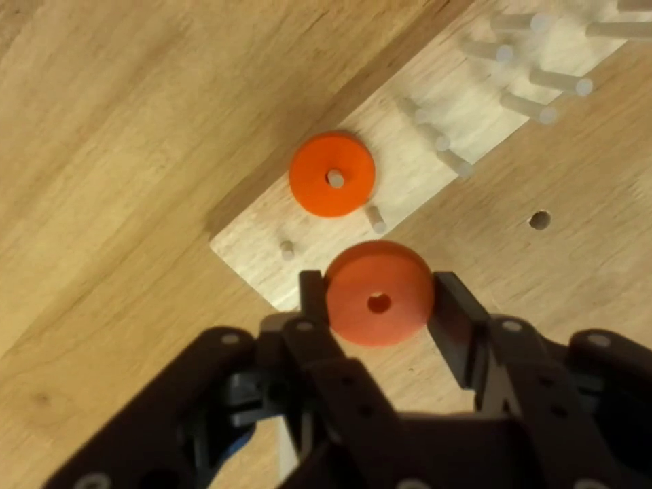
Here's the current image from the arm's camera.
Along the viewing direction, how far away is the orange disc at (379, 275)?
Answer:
Approximately 158 mm
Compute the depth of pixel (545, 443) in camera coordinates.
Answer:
Approximately 81 mm
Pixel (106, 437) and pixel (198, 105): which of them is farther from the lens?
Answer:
Pixel (198, 105)
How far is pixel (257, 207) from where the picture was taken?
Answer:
Approximately 226 mm
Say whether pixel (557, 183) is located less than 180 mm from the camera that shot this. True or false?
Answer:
False
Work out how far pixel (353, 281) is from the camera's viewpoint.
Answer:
Approximately 158 mm
